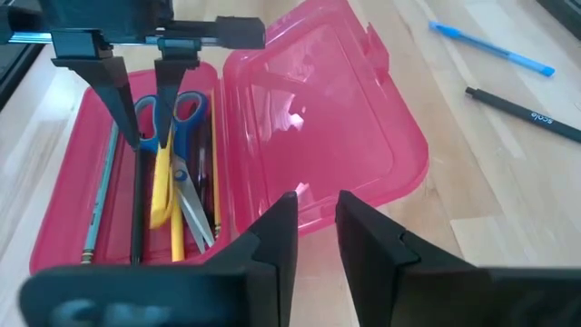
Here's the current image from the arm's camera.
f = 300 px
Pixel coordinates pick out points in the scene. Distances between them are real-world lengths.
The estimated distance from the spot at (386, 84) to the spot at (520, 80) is 0.230 meters.
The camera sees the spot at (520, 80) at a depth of 0.324 meters.
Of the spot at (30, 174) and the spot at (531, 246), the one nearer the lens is the spot at (531, 246).
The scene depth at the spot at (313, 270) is 0.221 meters.
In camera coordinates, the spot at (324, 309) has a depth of 0.205 meters.
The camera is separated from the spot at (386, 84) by 0.203 meters.
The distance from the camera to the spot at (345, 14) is 0.260 meters.
